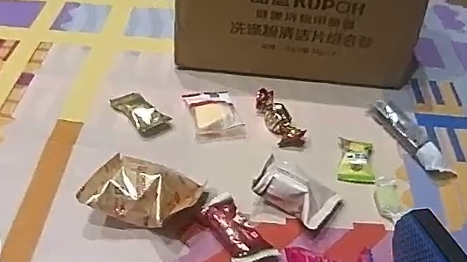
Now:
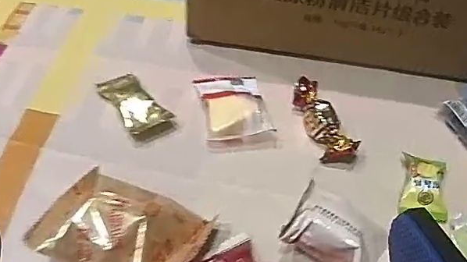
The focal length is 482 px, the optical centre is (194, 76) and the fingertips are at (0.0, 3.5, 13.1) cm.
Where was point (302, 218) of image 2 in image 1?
[266, 175]
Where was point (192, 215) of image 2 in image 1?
[190, 180]
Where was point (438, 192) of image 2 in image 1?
[367, 163]
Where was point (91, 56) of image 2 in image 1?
[103, 81]
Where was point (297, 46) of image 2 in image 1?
[258, 68]
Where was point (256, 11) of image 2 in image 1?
[226, 43]
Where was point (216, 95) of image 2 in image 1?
[200, 104]
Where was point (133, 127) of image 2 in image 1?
[141, 127]
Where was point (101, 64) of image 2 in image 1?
[111, 86]
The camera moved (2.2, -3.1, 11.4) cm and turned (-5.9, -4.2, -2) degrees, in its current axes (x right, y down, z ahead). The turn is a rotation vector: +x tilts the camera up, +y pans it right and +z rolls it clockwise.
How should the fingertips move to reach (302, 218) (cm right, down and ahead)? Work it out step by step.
Match in image 1: (266, 175)
Lens distortion: small
Without the rotation = (266, 175) rotated by (5.9, 4.2, 2) degrees = (299, 128)
Disparity in y = 128 - 218 = -90 px
Pixels from centre = 128 - 76 = 52 px
Depth = (focal length * move down - pixels from centre * move ahead) / disparity = (482 * (-3.1) - 52 * 11.4) / (-90) = (-1494.2 - 592.8) / (-90) = -2087 / (-90) = 23.2 cm
Right of the camera ~ 5.4 cm
Down from the camera ~ 7.1 cm
From the fingertips = (right, down, depth) - fingertips = (5.4, 7.1, 23.2) - (0.0, 3.5, 13.1) = (5.4, 3.6, 10.1) cm
Between the fingers? no
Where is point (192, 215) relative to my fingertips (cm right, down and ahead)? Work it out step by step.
Match in image 1: (190, 180)
Lens distortion: small
Without the rotation = (190, 180) rotated by (5.9, 4.2, 2) degrees = (222, 130)
Disparity in y = 130 - 215 = -85 px
Pixels from centre = 130 - 76 = 54 px
Depth = (focal length * move down - pixels from centre * move ahead) / disparity = (482 * (-3.1) - 54 * 11.4) / (-85) = (-1494.2 - 615.6) / (-85) = -2109.8 / (-85) = 24.8 cm
Right of the camera ~ -0.1 cm
Down from the camera ~ 7.4 cm
From the fingertips = (right, down, depth) - fingertips = (-0.1, 7.4, 24.8) - (0.0, 3.5, 13.1) = (-0.1, 3.9, 11.7) cm
Between the fingers? no
